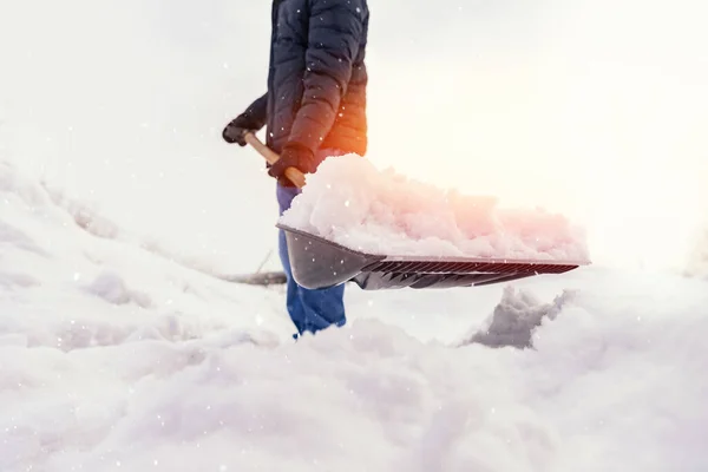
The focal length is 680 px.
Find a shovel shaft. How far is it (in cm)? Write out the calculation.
Position in the image: (274, 158)
Endpoints: (246, 133), (303, 184)
Span in pixels = √((303 − 246)² + (184 − 133)²) = 76 px
True span ≈ 18.7 cm
Distance = focal length × true span ÷ span in pixels = 680 × 18.7 ÷ 76 = 167.3 cm
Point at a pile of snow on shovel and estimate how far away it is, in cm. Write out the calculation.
Position in the image: (424, 218)
Endpoints: (296, 197), (584, 244)
Span in pixels = √((584 − 296)² + (244 − 197)²) = 292 px
True span ≈ 50.8 cm
Distance = focal length × true span ÷ span in pixels = 680 × 50.8 ÷ 292 = 118.3 cm
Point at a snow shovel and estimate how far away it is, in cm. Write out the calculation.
Position in the image: (393, 269)
Endpoints: (277, 227), (584, 264)
Span in pixels = √((584 − 277)² + (264 − 227)²) = 309 px
True span ≈ 57.2 cm
Distance = focal length × true span ÷ span in pixels = 680 × 57.2 ÷ 309 = 125.9 cm
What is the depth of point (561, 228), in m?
1.319
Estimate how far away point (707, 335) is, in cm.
102.6
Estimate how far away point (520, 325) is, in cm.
145.2
